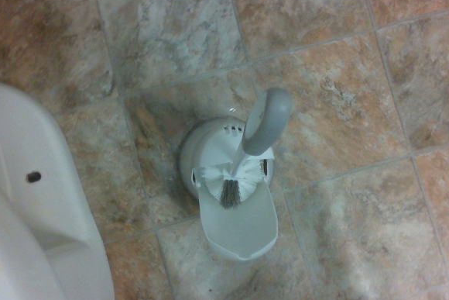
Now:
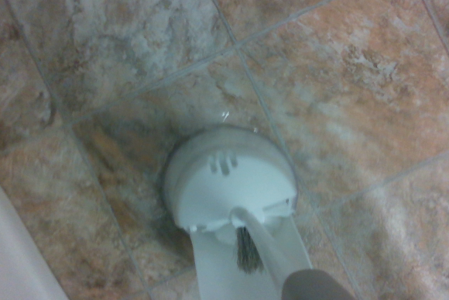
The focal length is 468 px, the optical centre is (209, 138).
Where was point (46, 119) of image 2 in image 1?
[107, 91]
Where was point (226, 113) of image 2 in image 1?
[233, 109]
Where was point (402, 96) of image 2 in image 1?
[356, 118]
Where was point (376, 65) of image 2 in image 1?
[342, 93]
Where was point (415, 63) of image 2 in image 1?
[369, 98]
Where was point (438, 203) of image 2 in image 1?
[369, 198]
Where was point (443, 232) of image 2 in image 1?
[370, 218]
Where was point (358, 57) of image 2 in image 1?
[330, 86]
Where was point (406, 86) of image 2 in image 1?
[359, 111]
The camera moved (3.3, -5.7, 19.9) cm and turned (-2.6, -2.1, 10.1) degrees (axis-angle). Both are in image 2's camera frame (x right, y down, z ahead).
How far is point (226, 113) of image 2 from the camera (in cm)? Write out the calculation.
Match in image 1: (233, 109)
Lens distortion: small
With the camera's turn undone = (233, 109) rotated by (2.6, 2.1, -10.1) degrees = (243, 82)
Parallax in y = 82 − 113 = -31 px
Pixels from centre = 82 − 138 = -56 px
Depth = (focal length × move down − pixels from centre × move ahead) / parallax = (468 × (-5.7) − (-56) × 19.9) / (-31) = (-2667.6 − (-1114.4)) / (-31) = -1553.2 / (-31) = 50.1 cm
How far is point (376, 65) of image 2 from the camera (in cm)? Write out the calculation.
Match in image 1: (342, 93)
Lens distortion: small
With the camera's turn undone = (342, 93) rotated by (2.6, 2.1, -10.1) degrees = (350, 46)
Parallax in x = 350 − 376 = -26 px
Pixels from centre = 350 − 209 = 141 px
Depth = (focal length × move right − pixels from centre × move ahead) / parallax = (468 × 3.3 − 141 × 19.9) / (-26) = (1544.4 − 2805.9) / (-26) = -1261.5 / (-26) = 48.5 cm
